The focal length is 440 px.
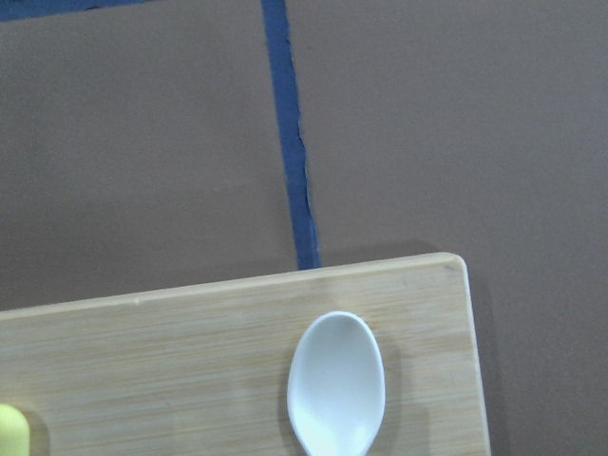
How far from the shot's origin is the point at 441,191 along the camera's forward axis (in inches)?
6.96

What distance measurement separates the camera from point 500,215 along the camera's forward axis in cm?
17.7

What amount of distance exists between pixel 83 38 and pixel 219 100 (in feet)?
0.196

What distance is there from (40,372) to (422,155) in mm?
164

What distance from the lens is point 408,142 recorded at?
177 millimetres

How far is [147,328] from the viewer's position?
159 mm

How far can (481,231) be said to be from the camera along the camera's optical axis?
0.580 ft

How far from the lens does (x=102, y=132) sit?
0.574ft

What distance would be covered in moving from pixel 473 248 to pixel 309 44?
10.5 cm

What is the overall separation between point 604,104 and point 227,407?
0.621ft

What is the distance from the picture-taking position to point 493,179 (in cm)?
17.7

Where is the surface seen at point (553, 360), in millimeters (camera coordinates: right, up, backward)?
(100, -52, -177)

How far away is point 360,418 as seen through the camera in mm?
150

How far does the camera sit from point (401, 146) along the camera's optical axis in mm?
177

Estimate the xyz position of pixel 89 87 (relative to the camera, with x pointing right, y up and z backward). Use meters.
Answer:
(-0.085, 0.057, -0.175)

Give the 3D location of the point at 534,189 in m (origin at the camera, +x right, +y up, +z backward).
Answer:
(0.092, 0.017, -0.178)

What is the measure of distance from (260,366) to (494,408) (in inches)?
3.76

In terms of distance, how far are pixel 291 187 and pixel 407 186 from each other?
4.6 centimetres
